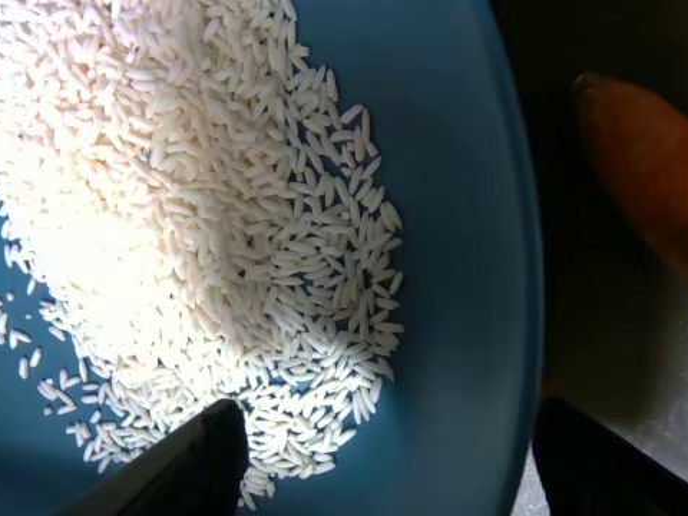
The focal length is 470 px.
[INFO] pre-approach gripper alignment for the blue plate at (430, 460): Right by 1.0 centimetres, down by 0.6 centimetres.
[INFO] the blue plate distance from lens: 9.4 centimetres.
